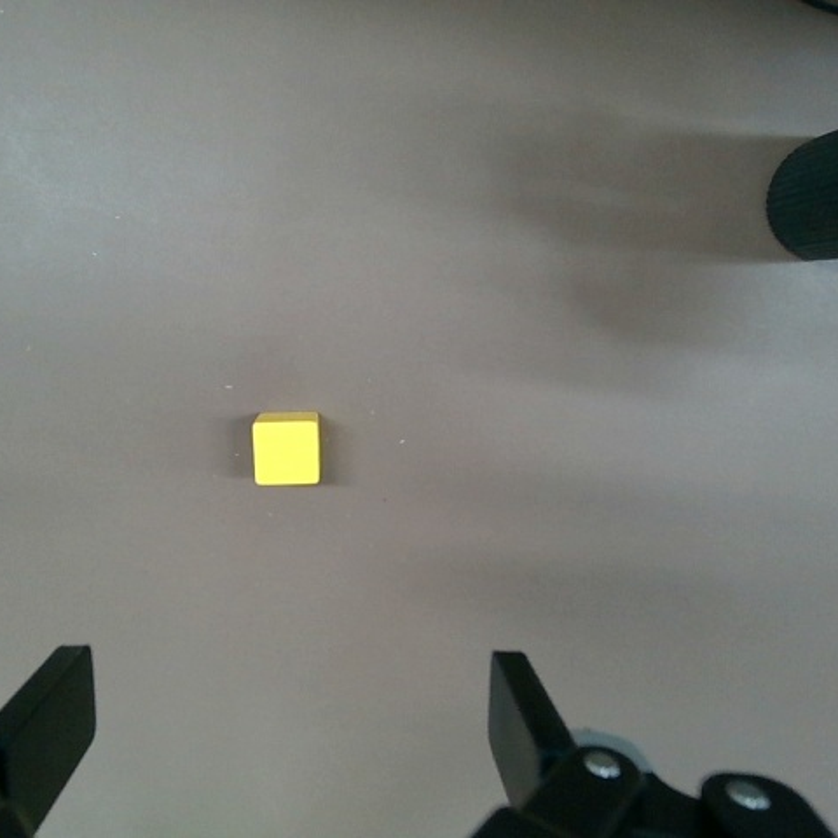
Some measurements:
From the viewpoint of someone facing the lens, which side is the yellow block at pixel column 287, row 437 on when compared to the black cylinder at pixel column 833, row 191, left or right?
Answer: right
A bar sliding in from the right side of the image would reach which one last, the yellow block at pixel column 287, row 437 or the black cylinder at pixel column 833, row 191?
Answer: the yellow block
